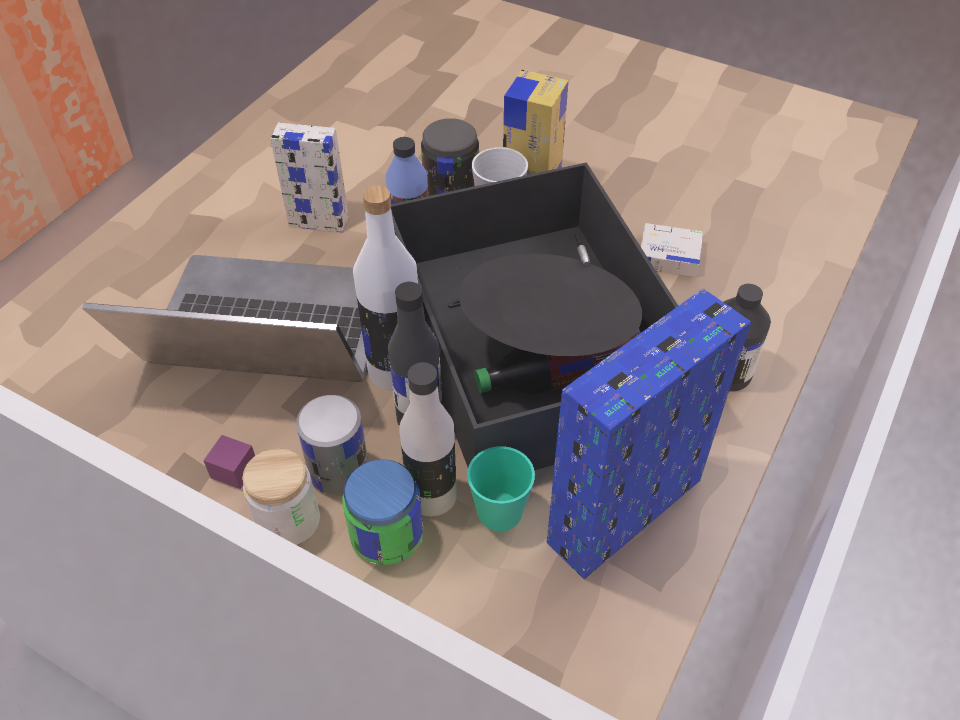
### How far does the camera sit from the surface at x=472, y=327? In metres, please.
~1.30 meters

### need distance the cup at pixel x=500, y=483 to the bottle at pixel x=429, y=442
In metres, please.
~0.15 meters

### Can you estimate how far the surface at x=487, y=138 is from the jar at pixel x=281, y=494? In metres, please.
~0.81 meters

